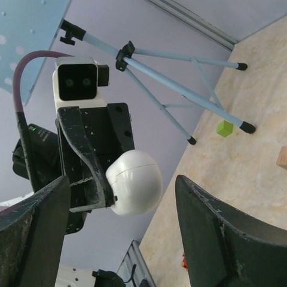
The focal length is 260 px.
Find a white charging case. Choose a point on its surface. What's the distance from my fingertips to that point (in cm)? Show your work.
Where the fingertips would meet: pixel (122, 180), depth ≈ 14.9 cm
White charging case: pixel (134, 182), depth ≈ 15.1 cm
Forward = object depth - fingertip depth = 15.1 - 14.9 = 0.2 cm
Right of the fingertips ≈ 0.7 cm
Down from the fingertips ≈ 0.1 cm
Distance = √(forward² + right² + down²) = √(0.2² + 0.7² + 0.1²) = 0.7 cm
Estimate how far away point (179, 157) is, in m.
0.847
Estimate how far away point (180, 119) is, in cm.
84.3
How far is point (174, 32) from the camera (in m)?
0.824
